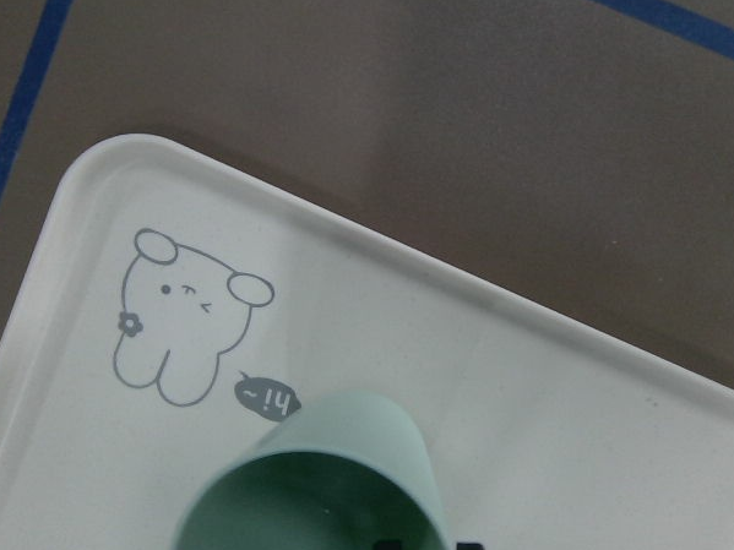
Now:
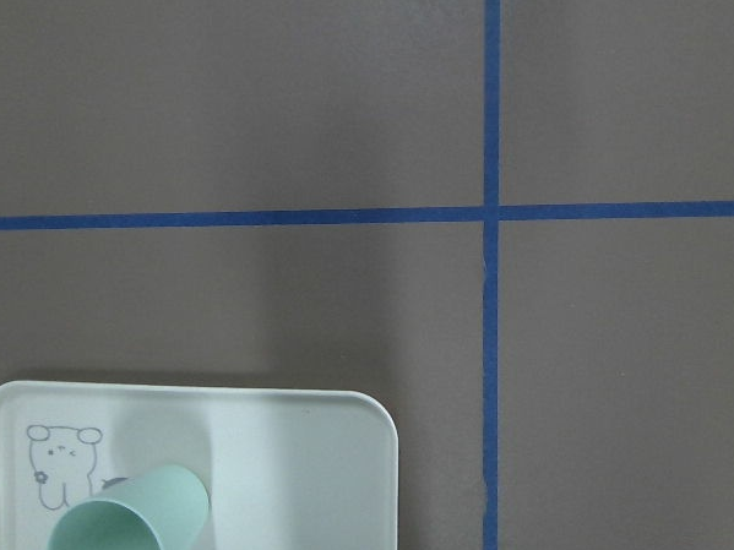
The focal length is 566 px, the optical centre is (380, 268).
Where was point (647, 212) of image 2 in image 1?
out of view
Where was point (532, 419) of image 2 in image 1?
out of view
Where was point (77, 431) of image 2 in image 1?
[230, 273]
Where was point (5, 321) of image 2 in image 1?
[171, 25]
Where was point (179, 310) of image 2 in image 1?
[506, 141]
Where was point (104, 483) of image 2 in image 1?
[244, 379]
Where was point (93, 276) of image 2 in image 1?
[375, 13]
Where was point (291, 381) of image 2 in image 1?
[644, 341]
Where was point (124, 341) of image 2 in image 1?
[381, 153]
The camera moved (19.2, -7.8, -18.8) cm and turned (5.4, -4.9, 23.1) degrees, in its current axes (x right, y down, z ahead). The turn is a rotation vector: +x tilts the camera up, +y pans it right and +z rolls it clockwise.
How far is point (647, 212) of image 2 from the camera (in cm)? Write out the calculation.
In image 1: out of view, so can't triangulate
Depth by eye ~ 36.9 cm
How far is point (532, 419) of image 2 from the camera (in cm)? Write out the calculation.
In image 1: out of view, so can't triangulate
Depth by eye ~ 38.1 cm
